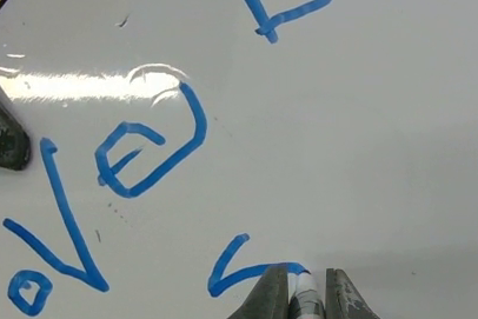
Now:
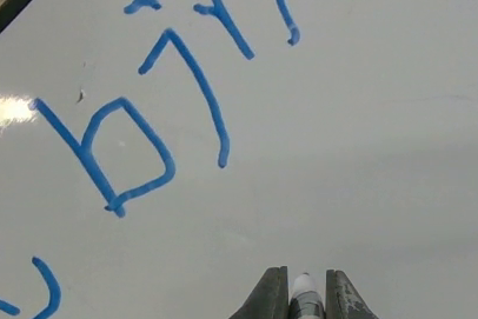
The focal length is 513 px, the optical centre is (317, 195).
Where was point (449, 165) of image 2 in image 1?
out of view
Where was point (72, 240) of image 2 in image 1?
[220, 65]
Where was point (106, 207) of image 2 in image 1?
[257, 30]
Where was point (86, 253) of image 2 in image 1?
[235, 81]
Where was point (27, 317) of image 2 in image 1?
[173, 146]
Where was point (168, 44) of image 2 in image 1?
out of view
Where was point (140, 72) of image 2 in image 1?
out of view
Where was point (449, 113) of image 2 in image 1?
out of view
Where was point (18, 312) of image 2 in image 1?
[163, 140]
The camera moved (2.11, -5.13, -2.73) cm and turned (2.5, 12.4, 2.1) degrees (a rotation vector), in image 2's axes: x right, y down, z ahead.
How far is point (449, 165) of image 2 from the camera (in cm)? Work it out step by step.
Match in image 1: out of view, so can't triangulate
Depth by eye ≈ 24.0 cm
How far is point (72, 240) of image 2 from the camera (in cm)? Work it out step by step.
Match in image 1: (220, 65)
Lens distortion: small
With the camera's turn undone = (220, 65) rotated by (-2.5, -12.4, -2.1) degrees = (95, 87)
Disparity in y = 87 - 240 = -153 px
Pixels from centre = 87 - 195 = -108 px
Depth = (focal length × move down - pixels from centre × move ahead) / disparity = (513 × (-5.13) - (-108) × (-2.73)) / (-153) = (-2631.69 - 294.84) / (-153) = -2926.53 / (-153) = 19.1 cm
